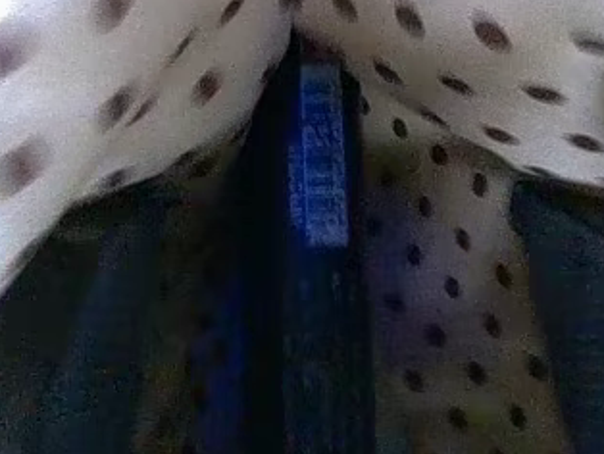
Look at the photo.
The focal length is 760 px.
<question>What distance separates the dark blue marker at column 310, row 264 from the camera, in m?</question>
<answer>~0.096 metres</answer>
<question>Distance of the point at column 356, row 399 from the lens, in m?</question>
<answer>~0.096 metres</answer>
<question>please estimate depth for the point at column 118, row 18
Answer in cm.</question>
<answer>~5.9 centimetres</answer>
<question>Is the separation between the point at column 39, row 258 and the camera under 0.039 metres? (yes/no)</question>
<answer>no</answer>
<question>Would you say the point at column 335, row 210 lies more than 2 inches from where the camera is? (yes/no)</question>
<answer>yes</answer>
